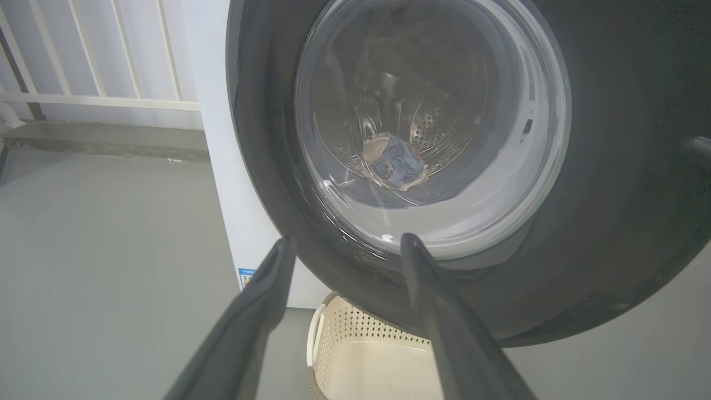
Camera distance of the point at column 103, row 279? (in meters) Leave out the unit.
0.674
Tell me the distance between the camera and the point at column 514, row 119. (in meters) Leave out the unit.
0.409
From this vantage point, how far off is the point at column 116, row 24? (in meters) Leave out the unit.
1.033
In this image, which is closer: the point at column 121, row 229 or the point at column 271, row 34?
point at column 271, row 34
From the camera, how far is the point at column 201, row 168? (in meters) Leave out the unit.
1.232
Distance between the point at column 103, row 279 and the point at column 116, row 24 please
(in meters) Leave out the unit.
1.060
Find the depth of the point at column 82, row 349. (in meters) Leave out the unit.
0.520
